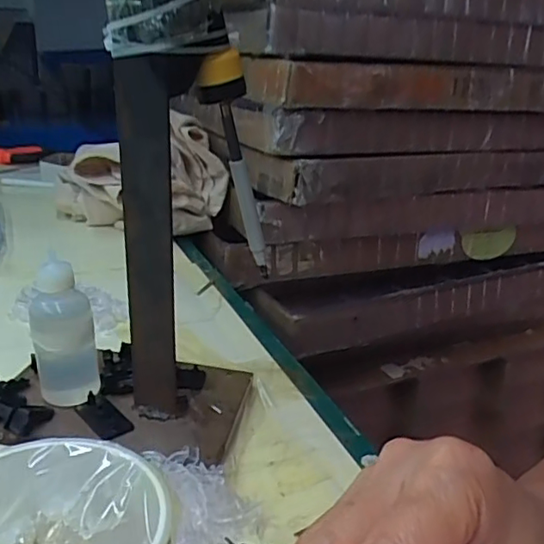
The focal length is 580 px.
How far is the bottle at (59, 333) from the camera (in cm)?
34.9
